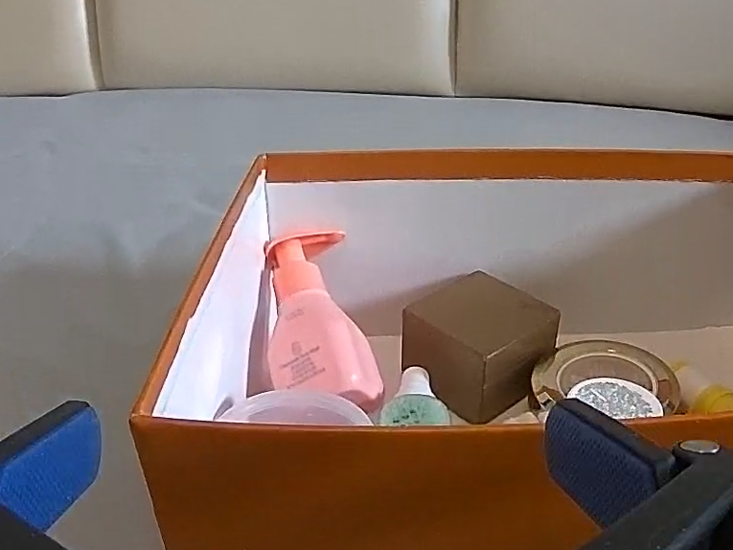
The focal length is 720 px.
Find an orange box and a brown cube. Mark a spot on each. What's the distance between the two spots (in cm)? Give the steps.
Orange box: pixel (368, 508), depth ≈ 18.7 cm
Brown cube: pixel (480, 342), depth ≈ 32.9 cm
Gap in the image plane ≈ 6.6 cm
Depth gap = 32.9 - 18.7 = 14.2 cm
Straight-line distance = sqrt(gap in the image plane^2 + depth gap^2) = sqrt(6.6^2 + 14.2^2) = 15.7 cm
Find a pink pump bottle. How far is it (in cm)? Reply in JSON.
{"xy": [315, 331], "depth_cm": 32.9}
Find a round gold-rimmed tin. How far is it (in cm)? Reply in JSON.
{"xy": [597, 363], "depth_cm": 33.1}
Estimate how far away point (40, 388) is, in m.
0.376
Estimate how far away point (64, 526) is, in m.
0.286
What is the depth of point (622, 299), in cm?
38.8
